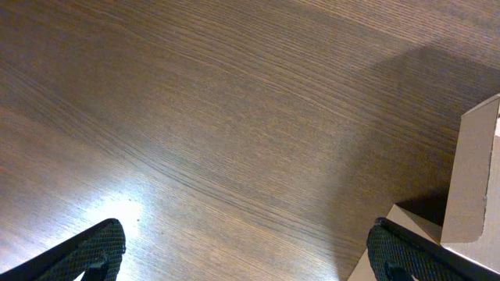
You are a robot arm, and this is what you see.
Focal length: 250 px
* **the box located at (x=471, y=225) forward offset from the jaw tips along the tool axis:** 2.8 inches
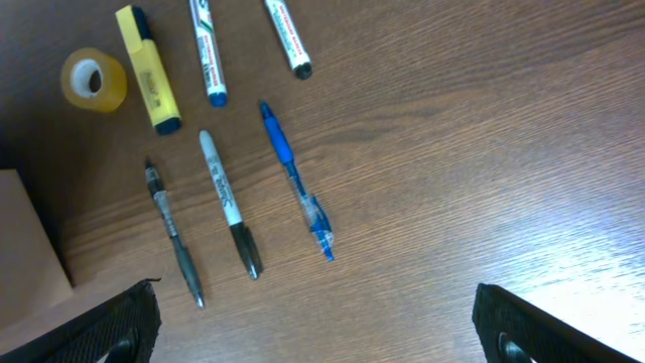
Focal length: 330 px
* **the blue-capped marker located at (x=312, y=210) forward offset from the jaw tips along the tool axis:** 6.4 inches
